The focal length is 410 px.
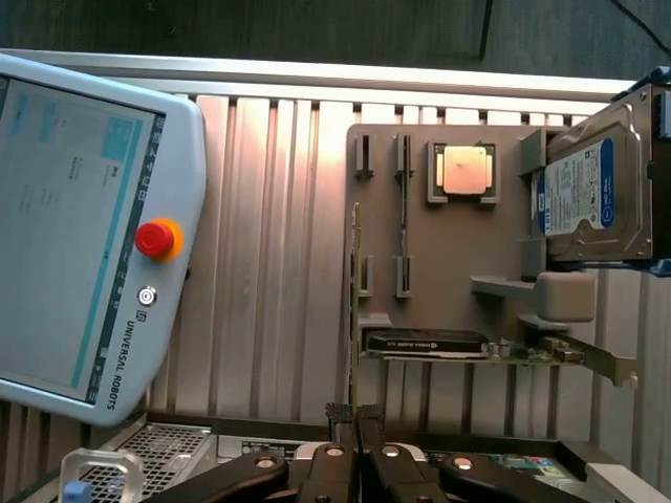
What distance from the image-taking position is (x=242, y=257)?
1.281 ft

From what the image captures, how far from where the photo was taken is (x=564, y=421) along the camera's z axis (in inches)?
15.03

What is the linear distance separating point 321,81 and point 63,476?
37.0cm

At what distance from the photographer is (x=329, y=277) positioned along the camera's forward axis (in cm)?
38.7

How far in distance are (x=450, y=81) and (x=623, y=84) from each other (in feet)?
0.544

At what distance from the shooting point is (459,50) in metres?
1.253

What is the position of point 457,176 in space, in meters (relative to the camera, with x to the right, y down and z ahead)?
(0.109, -0.071, 0.367)

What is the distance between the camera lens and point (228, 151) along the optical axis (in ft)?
1.292

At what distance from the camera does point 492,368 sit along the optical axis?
384 millimetres

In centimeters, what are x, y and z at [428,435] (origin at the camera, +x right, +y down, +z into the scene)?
(8.5, 16.2, 37.1)

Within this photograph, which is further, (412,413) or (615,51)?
(615,51)

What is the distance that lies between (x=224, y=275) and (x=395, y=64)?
108.8cm

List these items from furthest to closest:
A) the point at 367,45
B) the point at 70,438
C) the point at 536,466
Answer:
the point at 367,45
the point at 70,438
the point at 536,466

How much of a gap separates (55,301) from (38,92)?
7.30 inches

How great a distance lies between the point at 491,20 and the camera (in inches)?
49.58

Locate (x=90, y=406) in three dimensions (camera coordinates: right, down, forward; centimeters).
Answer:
(-21.2, 13.0, 35.6)

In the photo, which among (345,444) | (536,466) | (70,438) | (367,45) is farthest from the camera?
(367,45)

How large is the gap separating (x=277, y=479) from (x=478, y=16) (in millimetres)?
1486

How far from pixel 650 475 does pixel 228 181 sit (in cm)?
48.2

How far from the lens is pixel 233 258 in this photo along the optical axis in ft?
1.282

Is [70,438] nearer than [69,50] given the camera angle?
Yes

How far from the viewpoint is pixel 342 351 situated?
0.384m
